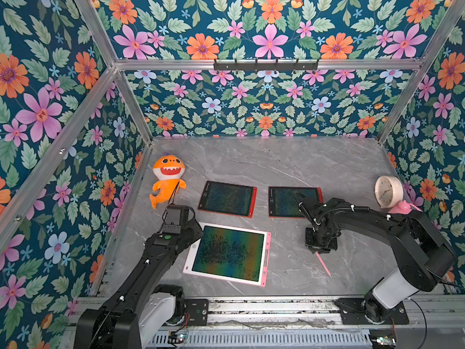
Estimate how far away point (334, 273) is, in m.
0.83
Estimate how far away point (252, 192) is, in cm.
102.4
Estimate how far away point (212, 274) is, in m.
0.83
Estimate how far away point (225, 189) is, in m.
1.04
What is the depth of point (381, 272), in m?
0.83
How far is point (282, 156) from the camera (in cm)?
115.9
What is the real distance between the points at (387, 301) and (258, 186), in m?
0.59
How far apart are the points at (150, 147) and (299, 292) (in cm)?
93.6
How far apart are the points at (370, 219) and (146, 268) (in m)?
0.50
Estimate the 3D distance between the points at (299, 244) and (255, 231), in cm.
16.8
